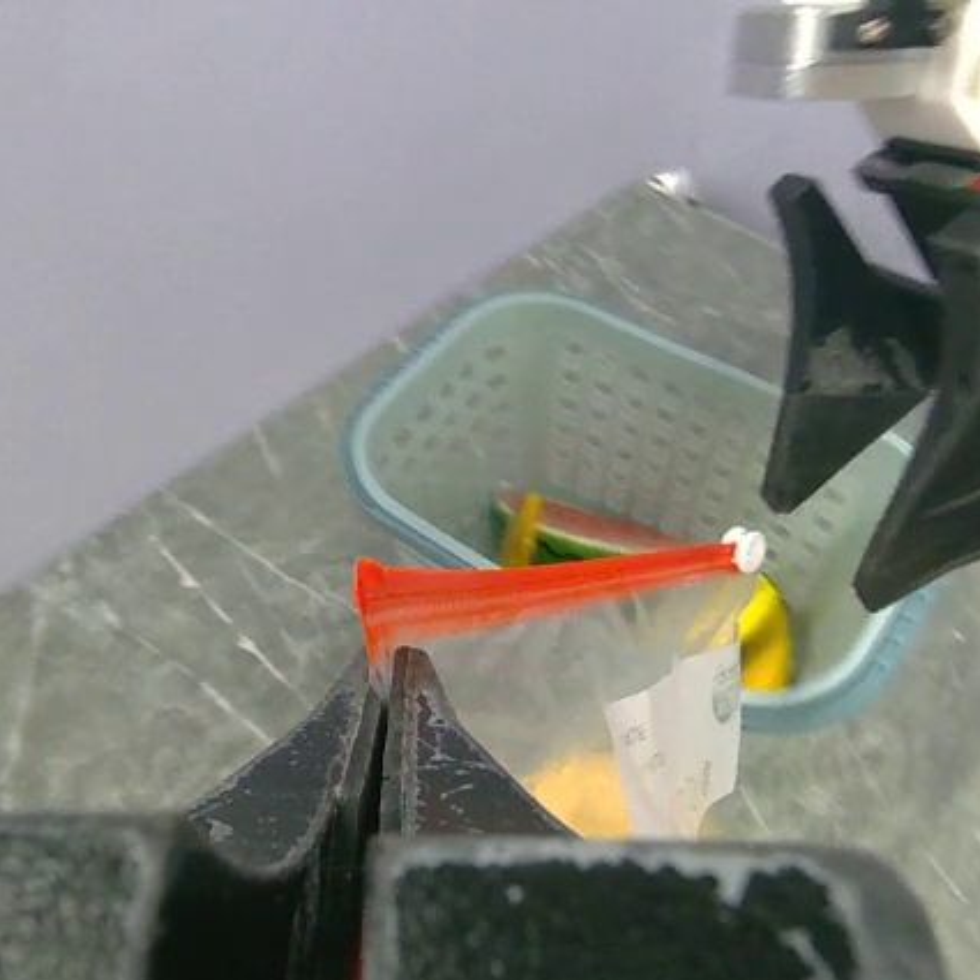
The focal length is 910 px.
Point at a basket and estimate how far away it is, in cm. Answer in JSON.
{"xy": [540, 393], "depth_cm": 59.9}
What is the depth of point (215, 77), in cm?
53.5
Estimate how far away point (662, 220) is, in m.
0.865
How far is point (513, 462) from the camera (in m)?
0.639
